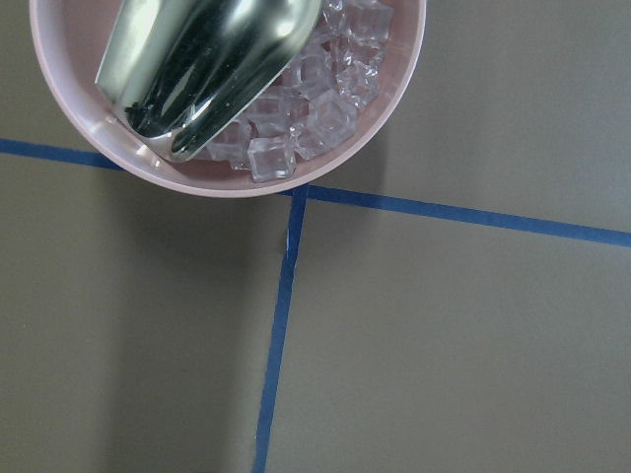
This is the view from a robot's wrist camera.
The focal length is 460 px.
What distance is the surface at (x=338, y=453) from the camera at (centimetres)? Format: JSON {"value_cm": 33.0}
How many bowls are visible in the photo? There is one bowl visible.
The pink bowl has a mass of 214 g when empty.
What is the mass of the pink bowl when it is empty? 214 g.
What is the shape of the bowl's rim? Round.
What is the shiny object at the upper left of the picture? It is a metal scoop.
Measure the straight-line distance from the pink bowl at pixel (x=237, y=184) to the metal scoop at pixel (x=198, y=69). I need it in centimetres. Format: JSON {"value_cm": 6.7}
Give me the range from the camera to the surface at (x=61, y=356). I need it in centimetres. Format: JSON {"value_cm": 32.6}
